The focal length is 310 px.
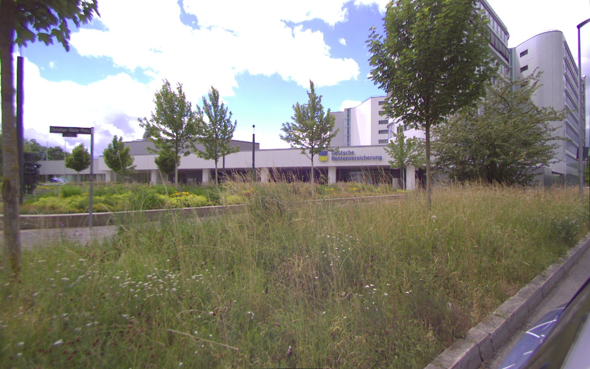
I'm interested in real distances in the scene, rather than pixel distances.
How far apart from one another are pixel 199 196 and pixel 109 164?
24230 mm

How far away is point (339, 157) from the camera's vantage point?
3914 centimetres

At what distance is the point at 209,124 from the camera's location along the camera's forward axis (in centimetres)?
1907

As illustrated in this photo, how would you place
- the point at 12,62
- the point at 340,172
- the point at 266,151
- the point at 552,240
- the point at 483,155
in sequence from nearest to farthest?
the point at 12,62 → the point at 552,240 → the point at 483,155 → the point at 266,151 → the point at 340,172

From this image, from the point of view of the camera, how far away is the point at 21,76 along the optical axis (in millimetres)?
2746

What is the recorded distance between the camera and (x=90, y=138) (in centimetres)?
934

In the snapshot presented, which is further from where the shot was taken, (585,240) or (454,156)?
(454,156)

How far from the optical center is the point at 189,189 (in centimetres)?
1558

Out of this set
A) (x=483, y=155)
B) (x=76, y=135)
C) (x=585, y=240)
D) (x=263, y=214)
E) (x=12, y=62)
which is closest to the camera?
(x=12, y=62)

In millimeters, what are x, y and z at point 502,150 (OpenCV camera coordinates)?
(9665, -1335, 13914)

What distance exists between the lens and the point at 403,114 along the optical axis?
8.95 m

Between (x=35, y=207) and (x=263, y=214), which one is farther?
(x=35, y=207)

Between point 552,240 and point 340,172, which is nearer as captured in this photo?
point 552,240

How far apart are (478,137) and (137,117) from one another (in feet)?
57.5

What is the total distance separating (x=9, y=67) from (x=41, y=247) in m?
5.36

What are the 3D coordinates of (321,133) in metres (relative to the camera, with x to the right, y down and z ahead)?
(1.89, -2.78, 18.79)

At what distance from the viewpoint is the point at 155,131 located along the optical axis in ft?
51.4

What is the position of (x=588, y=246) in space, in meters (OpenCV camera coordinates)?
(6.67, 1.42, 6.83)

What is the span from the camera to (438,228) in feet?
17.5

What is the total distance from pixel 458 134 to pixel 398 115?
636 cm

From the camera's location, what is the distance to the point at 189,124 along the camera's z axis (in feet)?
54.3

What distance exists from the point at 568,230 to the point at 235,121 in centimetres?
1727

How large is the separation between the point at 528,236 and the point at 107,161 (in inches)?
1370
